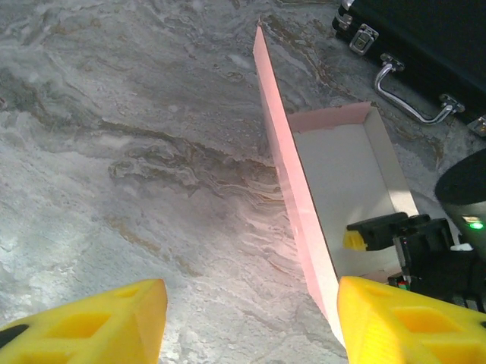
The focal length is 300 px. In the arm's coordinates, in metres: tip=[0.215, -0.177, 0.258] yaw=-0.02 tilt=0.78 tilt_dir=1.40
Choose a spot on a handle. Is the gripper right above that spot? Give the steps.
Handle: at (451, 106)
Where the gripper would land: (218, 285)
Gap right in the image ≈ 0.294 m
Gap up in the image ≈ 0.218 m
Image right, in the arm's axes = (cos(yaw), sin(yaw)) = (cos(-0.02), sin(-0.02)) = (1.000, -0.020)
Image up, in the arm's axes = (-sin(yaw), cos(yaw)) = (0.020, 1.000)
Move = gap right × image right + gap up × image up = 0.294 × (1.000, -0.020) + 0.218 × (0.020, 1.000) = (0.298, 0.212) m
Goal = tip + move = (0.215, -0.177) + (0.298, 0.212) = (0.513, 0.035) m
Distance to move = √(0.298² + 0.212²) = 0.366 m
Lined up (within 0.02 m)? 0.366 ≥ 0.02, so no
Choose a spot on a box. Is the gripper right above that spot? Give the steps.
Box: at (342, 178)
Where the gripper would land: (218, 285)
Gap right in the image ≈ 0.150 m
Gap up in the image ≈ 0.126 m
Image right, in the arm's axes = (cos(yaw), sin(yaw)) = (cos(-0.02), sin(-0.02)) = (1.000, -0.020)
Image up, in the arm's axes = (-sin(yaw), cos(yaw)) = (0.020, 1.000)
Move = gap right × image right + gap up × image up = 0.150 × (1.000, -0.020) + 0.126 × (0.020, 1.000) = (0.153, 0.123) m
Goal = tip + move = (0.215, -0.177) + (0.153, 0.123) = (0.368, -0.054) m
Distance to move = √(0.153² + 0.123²) = 0.196 m
Lined up (within 0.02 m)? 0.196 ≥ 0.02, so no
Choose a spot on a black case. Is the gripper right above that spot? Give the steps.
Black case: at (429, 42)
Where the gripper would land: (218, 285)
Gap right in the image ≈ 0.251 m
Gap up in the image ≈ 0.286 m
Image right, in the arm's axes = (cos(yaw), sin(yaw)) = (cos(-0.02), sin(-0.02)) = (1.000, -0.020)
Image up, in the arm's axes = (-sin(yaw), cos(yaw)) = (0.020, 1.000)
Move = gap right × image right + gap up × image up = 0.251 × (1.000, -0.020) + 0.286 × (0.020, 1.000) = (0.257, 0.281) m
Goal = tip + move = (0.215, -0.177) + (0.257, 0.281) = (0.472, 0.104) m
Distance to move = √(0.257² + 0.281²) = 0.381 m
Lined up (within 0.02 m)? 0.381 ≥ 0.02, so no
